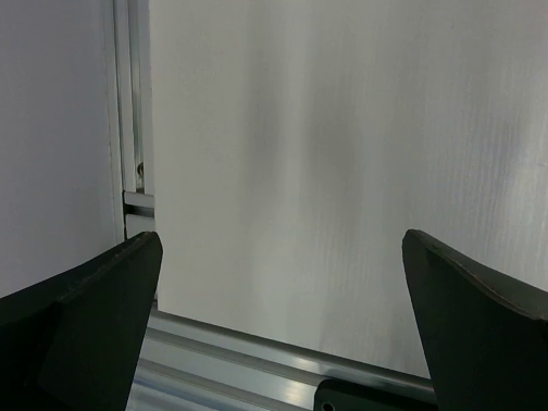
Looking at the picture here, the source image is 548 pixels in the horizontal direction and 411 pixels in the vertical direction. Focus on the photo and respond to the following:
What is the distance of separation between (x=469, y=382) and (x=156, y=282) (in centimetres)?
10.1

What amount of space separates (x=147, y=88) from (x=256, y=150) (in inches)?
3.89

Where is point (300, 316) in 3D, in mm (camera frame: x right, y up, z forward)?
(17, -72, 280)

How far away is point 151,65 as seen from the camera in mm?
276

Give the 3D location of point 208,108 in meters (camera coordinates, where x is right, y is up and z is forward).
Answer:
(-0.042, 0.062, 0.268)

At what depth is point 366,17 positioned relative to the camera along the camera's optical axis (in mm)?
219

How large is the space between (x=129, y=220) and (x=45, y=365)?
0.27 meters

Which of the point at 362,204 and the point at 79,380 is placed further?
the point at 362,204

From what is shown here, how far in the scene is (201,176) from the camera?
0.925ft

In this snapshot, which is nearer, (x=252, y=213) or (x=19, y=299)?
(x=19, y=299)

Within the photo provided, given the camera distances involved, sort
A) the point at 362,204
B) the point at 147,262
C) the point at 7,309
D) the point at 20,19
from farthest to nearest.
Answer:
1. the point at 20,19
2. the point at 362,204
3. the point at 147,262
4. the point at 7,309

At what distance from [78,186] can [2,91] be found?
92 millimetres

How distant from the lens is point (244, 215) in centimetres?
27.7

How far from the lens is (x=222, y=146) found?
27.1cm

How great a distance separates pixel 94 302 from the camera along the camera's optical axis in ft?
0.33

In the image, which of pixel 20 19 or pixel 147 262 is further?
pixel 20 19

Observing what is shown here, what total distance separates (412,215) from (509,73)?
8.7 cm

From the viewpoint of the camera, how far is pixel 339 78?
233 millimetres

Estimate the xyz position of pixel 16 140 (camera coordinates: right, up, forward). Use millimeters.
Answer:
(-173, 44, 283)

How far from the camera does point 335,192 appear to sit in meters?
0.25

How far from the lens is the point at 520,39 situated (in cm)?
19.6

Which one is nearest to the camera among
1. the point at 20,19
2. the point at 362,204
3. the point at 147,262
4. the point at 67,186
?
the point at 147,262

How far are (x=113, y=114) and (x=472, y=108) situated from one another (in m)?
0.26
